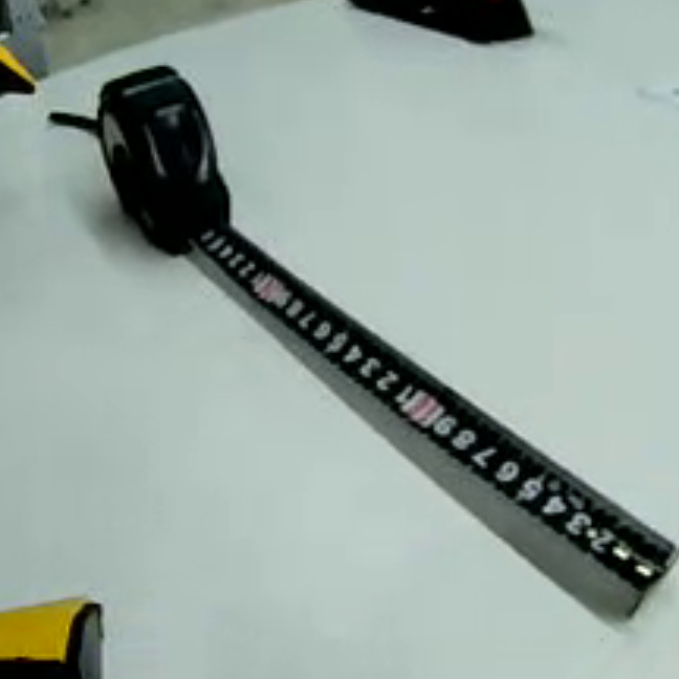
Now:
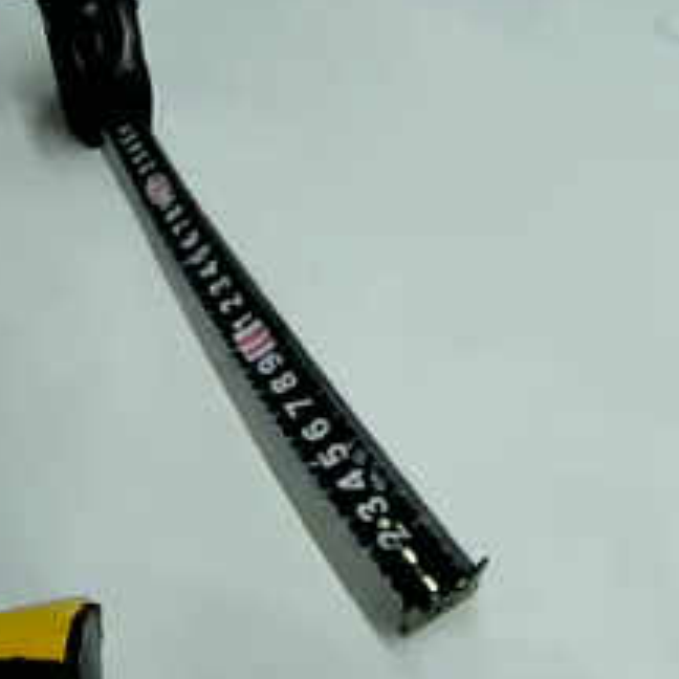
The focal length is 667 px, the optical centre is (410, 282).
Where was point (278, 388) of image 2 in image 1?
[460, 445]
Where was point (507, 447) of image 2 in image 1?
[652, 459]
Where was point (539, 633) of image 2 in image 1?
out of view
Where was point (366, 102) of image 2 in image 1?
[423, 190]
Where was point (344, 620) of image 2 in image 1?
[576, 621]
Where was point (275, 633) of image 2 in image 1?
[523, 647]
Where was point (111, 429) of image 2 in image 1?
[306, 509]
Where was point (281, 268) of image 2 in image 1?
[411, 345]
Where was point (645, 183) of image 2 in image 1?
out of view
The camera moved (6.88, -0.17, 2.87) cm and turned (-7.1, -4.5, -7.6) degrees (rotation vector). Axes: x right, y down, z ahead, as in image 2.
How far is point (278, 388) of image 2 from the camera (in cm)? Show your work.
In image 1: (460, 445)
Lens distortion: small
Corrected for the turn = (460, 445) rotated by (7.1, 4.5, 7.6) degrees = (495, 369)
Parallax in x = 495 - 278 = 217 px
Pixels from centre = 495 - 410 = 85 px
Depth = (focal length * move right - pixels from centre * move ahead) / parallax = (667 * 6.88 - 85 * 2.87) / 217 = (4588.96 - 243.95) / 217 = 4345.01 / 217 = 20.0 cm
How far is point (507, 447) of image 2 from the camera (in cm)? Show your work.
In image 1: (652, 459)
Lens distortion: too large to triangulate
Estimated depth: about 19.7 cm
